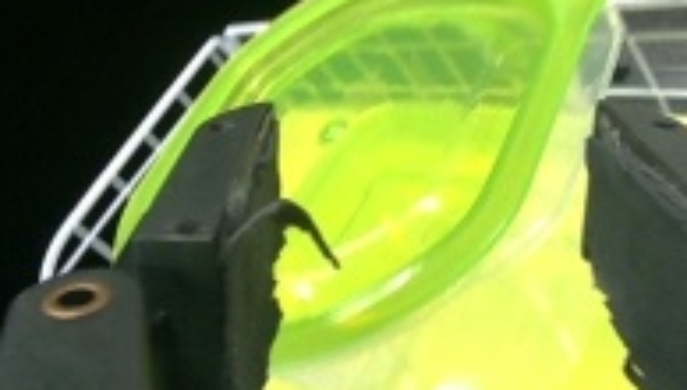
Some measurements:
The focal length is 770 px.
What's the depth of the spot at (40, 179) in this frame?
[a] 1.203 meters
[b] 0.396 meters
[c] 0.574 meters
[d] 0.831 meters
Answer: a
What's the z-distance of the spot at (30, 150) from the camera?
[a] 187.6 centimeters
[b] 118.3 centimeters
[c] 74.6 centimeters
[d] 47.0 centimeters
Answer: b
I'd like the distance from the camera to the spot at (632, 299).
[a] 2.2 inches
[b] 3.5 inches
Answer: b
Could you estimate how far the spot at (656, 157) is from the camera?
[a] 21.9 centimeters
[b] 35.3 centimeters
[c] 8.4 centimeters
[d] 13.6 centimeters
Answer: c
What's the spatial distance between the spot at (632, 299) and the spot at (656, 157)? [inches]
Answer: 0.7 inches.
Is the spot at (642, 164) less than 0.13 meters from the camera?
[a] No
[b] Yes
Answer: b
